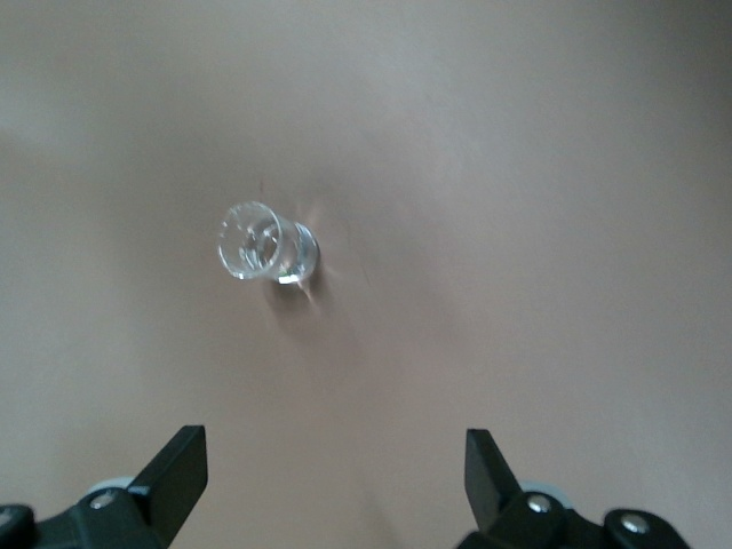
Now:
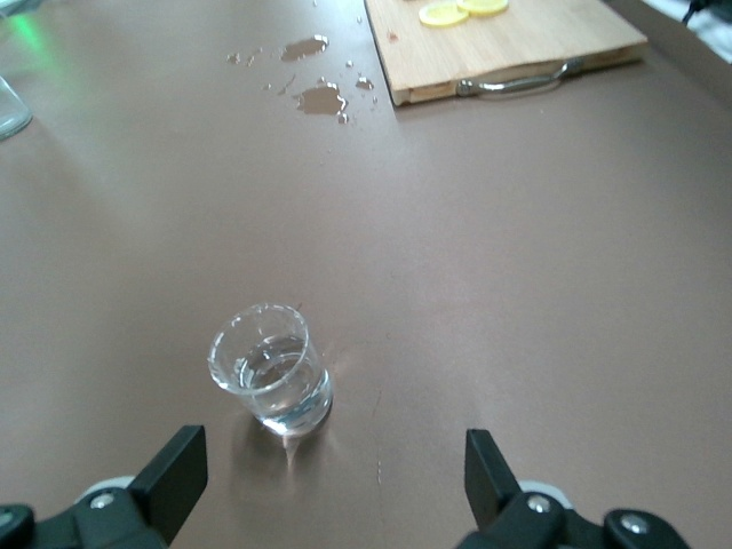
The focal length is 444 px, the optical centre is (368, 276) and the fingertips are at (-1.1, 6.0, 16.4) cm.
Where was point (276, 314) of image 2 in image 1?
[247, 212]
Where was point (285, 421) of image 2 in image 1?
[294, 274]
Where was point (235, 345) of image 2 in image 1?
[232, 241]
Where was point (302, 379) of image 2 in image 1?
[289, 239]
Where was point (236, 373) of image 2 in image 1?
[243, 259]
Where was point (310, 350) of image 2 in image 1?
[285, 224]
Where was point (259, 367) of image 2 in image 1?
[256, 246]
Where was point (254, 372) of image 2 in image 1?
[255, 250]
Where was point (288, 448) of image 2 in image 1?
[303, 287]
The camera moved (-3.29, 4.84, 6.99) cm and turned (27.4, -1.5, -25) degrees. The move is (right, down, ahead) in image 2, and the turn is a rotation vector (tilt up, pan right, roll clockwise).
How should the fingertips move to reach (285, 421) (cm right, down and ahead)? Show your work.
Same point in image 1: (294, 274)
Lens distortion: small
With the camera's turn undone = (294, 274) rotated by (-27.4, 1.5, 25) degrees = (258, 461)
Shift in y = 461 - 421 = 40 px
Pixels from centre = 461 - 276 = 185 px
Depth = (focal length × move down - pixels from centre × move ahead) / shift = (444 × 4.84 - 185 × 6.99) / 40 = (2148.96 - 1293.15) / 40 = 855.81 / 40 = 21.4 cm
Right of the camera = (x - centre x) × depth / focal length = (285 - 368) × 21.4 / 444 = -4.0 cm
Down from the camera = (y - centre y) × depth / focal length = (421 - 276) × 21.4 / 444 = 7.0 cm
Offset = (right, down, depth) - fingertips = (-4.0, 7.0, 21.4) - (-1.1, 6.0, 16.4) = (-2.9, 1.0, 5.0) cm
Between the fingers? no
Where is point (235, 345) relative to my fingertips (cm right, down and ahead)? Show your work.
Same point in image 1: (232, 241)
Lens distortion: small
With the camera's turn undone = (232, 241) rotated by (-27.4, 1.5, 25) degrees = (219, 398)
Shift in y = 398 - 345 = 53 px
Pixels from centre = 398 - 276 = 122 px
Depth = (focal length × move down - pixels from centre × move ahead) / shift = (444 × 4.84 - 122 × 6.99) / 53 = (2148.96 - 852.78) / 53 = 1296.18 / 53 = 24.5 cm
Right of the camera = (x - centre x) × depth / focal length = (235 - 368) × 24.5 / 444 = -7.3 cm
Down from the camera = (y - centre y) × depth / focal length = (345 - 276) × 24.5 / 444 = 3.8 cm
Offset = (right, down, depth) - fingertips = (-7.3, 3.8, 24.5) - (-1.1, 6.0, 16.4) = (-6.2, -2.2, 8.1) cm
Between the fingers? no
